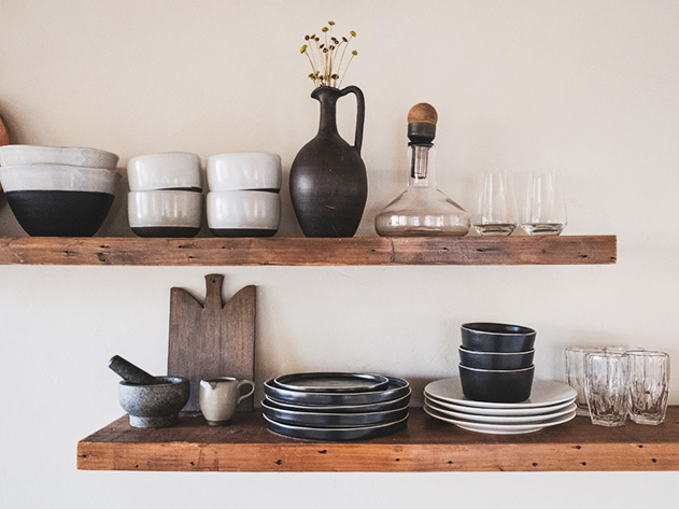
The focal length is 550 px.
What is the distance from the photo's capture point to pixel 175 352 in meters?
1.22

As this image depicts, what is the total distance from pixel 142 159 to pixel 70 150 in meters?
0.14

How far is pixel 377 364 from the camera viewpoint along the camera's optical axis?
4.07 ft

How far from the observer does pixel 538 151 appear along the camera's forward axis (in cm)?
123

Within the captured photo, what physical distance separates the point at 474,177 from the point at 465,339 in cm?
38

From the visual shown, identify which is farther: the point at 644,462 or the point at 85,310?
the point at 85,310

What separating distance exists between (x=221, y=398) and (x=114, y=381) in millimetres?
336

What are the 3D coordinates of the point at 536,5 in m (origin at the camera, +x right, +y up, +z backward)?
(0.44, 0.56, -1.24)

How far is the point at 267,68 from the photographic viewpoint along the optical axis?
1.25 meters

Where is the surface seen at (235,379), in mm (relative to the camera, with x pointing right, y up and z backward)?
(-213, -255, -1133)

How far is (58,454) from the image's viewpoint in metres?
1.26

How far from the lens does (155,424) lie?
1.07m

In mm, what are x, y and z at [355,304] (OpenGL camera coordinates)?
(36, -111, -1244)

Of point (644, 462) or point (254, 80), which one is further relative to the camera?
point (254, 80)

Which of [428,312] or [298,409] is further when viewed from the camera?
[428,312]

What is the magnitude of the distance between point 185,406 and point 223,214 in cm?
43

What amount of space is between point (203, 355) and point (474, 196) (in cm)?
69

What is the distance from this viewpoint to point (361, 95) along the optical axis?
111 cm

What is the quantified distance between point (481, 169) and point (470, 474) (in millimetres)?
684

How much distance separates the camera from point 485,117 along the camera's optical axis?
48.7 inches

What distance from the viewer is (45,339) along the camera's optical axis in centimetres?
126
